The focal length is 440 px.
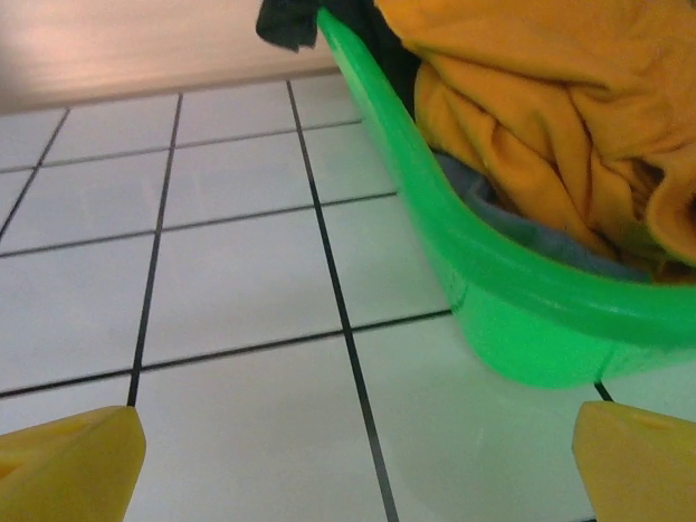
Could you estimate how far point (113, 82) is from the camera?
406mm

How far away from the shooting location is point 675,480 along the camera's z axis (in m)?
0.065

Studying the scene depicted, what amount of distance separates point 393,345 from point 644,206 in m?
0.115

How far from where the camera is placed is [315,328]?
215mm

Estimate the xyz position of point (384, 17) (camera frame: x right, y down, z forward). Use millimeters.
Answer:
(16, -107, 194)

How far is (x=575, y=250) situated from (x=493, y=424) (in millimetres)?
76

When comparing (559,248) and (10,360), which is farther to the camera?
(10,360)

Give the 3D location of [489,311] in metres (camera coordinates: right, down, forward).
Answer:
(0.051, 0.018, 0.159)

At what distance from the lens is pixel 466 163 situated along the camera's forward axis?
18.4cm

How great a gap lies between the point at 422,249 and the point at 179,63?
309mm

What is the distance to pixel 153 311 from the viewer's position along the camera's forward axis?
0.228 meters

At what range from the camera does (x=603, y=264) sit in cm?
15.1

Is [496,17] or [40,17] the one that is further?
[40,17]

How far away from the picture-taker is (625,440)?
2.99 inches

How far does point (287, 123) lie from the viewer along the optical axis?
0.361 metres

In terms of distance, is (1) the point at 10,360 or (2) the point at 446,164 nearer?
(2) the point at 446,164

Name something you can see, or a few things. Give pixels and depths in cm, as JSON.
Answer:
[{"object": "bin", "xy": [517, 329], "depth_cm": 15.5}]

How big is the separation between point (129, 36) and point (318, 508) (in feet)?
1.345
